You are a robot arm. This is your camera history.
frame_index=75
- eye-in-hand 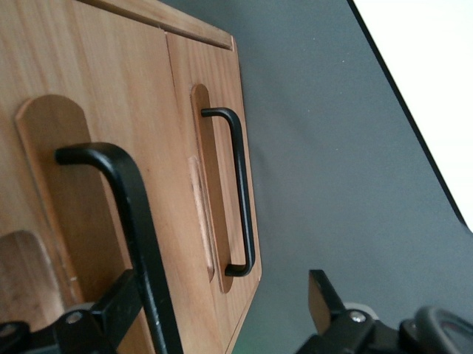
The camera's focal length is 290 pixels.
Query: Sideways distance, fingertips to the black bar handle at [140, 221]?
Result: 3.0 centimeters left to line up with the black bar handle at [140, 221].
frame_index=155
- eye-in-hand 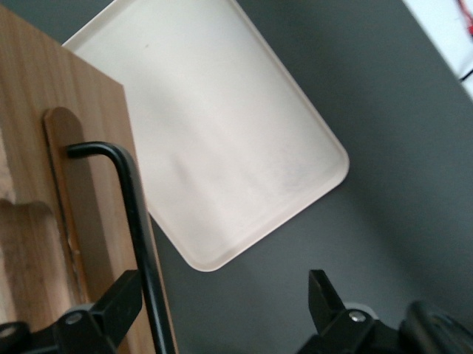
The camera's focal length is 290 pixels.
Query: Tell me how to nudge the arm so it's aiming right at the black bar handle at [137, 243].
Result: Slide 4.6 centimeters left and 1.7 centimeters up.
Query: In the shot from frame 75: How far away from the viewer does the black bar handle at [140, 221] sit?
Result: The black bar handle at [140, 221] sits about 11.6 centimeters away.
